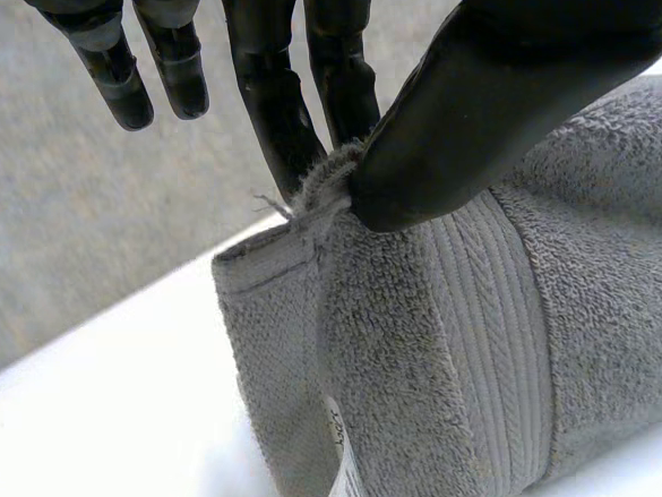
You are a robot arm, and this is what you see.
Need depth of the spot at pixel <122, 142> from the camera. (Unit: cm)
About 62.3 cm from the camera.
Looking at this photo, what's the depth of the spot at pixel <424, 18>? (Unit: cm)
It's about 81.5 cm away.
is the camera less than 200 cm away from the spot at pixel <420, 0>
Yes
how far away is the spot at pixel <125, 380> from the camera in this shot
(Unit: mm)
Roughly 431 mm from the viewpoint.
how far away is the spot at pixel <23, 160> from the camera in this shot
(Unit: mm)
Roughly 571 mm.
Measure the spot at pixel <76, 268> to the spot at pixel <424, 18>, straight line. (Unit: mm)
About 729 mm.
